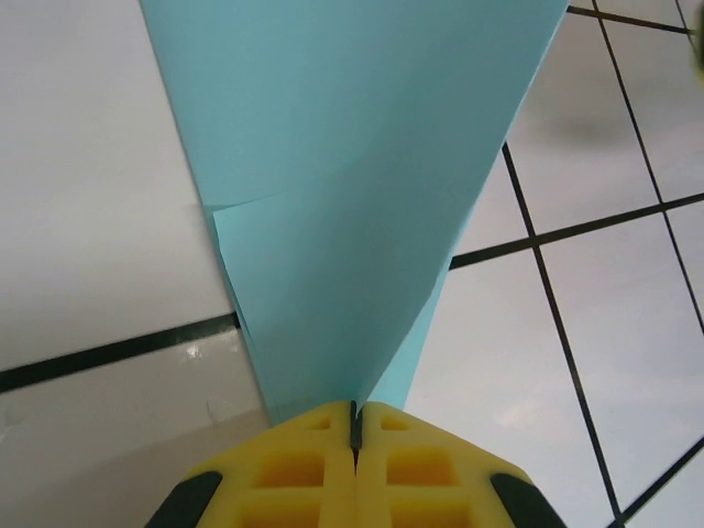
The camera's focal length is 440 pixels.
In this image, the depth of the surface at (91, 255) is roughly 8.8 cm.
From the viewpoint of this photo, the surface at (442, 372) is 12.5 cm away.
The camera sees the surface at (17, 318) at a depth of 8.0 cm.
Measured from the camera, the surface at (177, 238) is 9.7 cm away.
